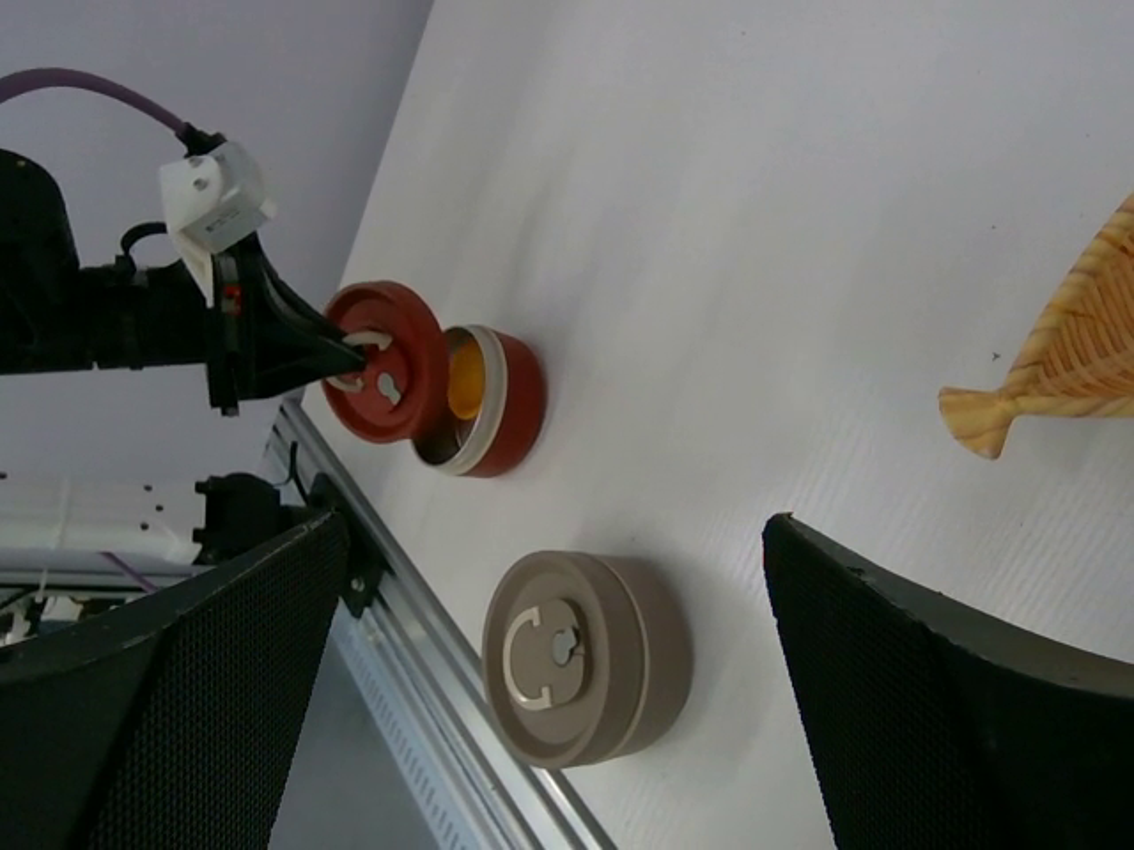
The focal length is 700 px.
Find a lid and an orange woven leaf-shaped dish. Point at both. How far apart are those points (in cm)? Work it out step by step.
Lid: pixel (387, 402), depth ≈ 48.0 cm
Orange woven leaf-shaped dish: pixel (1072, 370), depth ≈ 24.1 cm
Offset across the image ≈ 30.2 cm
Depth offset = 48.0 - 24.1 = 23.9 cm
Distance = √(offset across the image² + depth offset²) = √(30.2² + 23.9²) = 38.5 cm
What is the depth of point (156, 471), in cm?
90.4
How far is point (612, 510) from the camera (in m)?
0.447
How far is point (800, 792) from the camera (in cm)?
32.5
